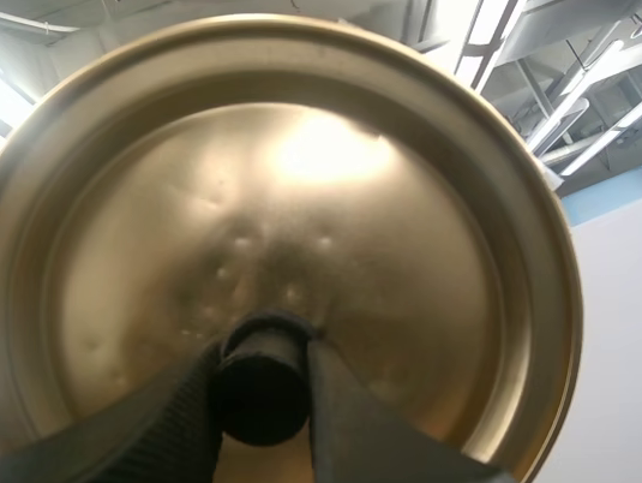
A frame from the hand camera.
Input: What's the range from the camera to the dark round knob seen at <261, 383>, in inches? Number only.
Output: 4.3
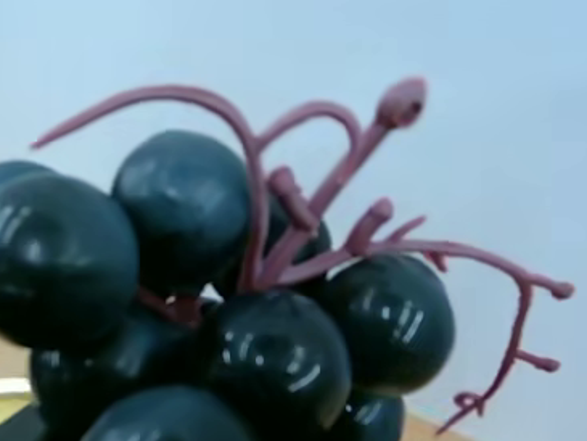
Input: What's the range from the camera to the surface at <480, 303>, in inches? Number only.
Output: 14.4
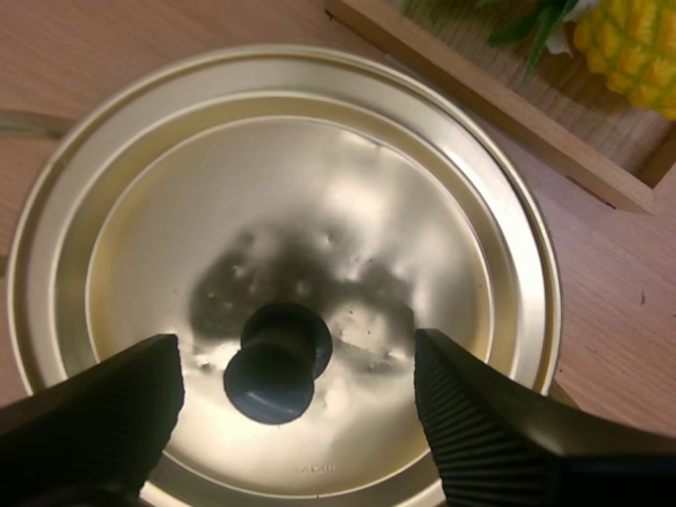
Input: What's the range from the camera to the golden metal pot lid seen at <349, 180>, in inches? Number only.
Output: 4.8
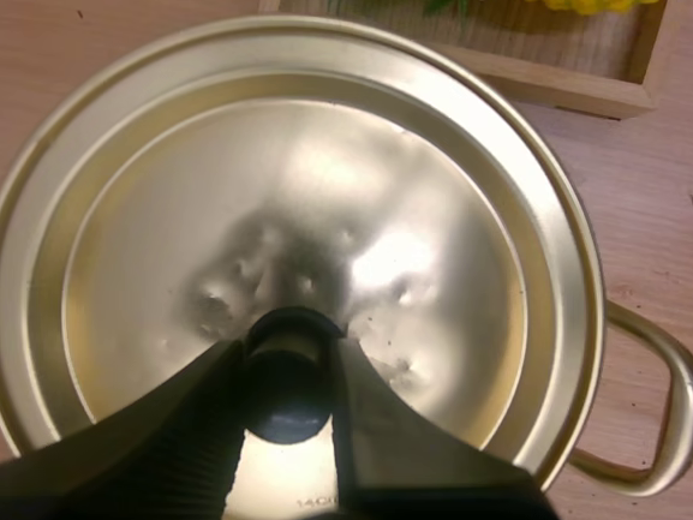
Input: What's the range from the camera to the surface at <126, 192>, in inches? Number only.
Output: 5.5
